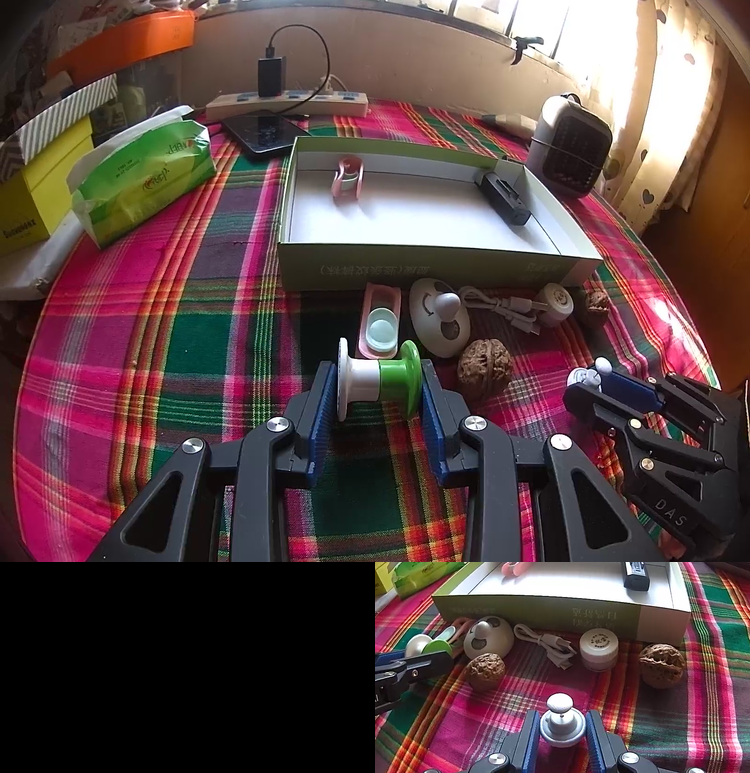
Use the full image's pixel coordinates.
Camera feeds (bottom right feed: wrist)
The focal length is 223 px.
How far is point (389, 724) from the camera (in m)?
0.15
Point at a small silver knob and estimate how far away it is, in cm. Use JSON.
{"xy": [562, 725], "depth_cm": 10.9}
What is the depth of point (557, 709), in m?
0.10
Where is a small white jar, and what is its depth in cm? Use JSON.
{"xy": [599, 649], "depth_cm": 14.6}
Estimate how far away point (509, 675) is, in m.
0.17
